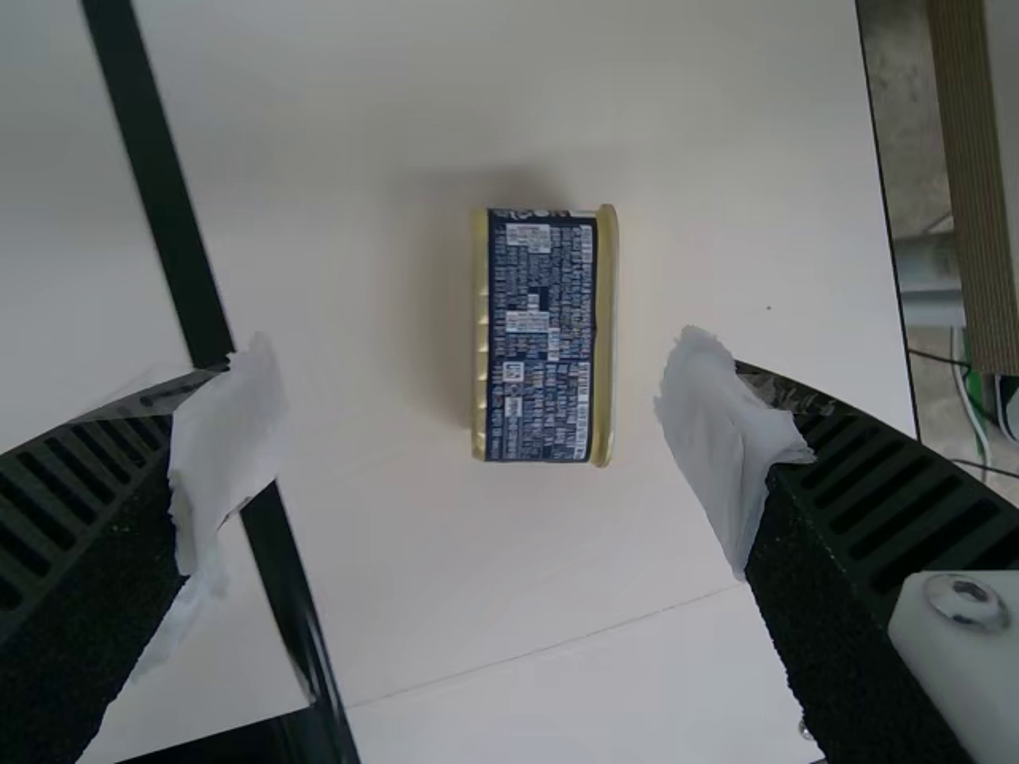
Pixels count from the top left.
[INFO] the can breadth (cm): 4.8
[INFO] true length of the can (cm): 8.8
